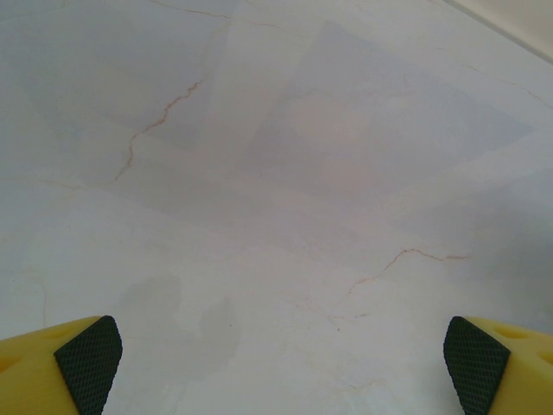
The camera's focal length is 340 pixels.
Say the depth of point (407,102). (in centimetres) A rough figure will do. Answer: 32 centimetres.
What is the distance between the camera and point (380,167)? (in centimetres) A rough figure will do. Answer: 29 centimetres.
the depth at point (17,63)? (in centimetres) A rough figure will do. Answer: 21 centimetres.
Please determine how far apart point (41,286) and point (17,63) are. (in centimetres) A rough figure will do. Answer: 14 centimetres.
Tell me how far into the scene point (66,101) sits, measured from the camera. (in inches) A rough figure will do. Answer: 9 inches.
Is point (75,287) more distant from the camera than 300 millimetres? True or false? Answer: False.
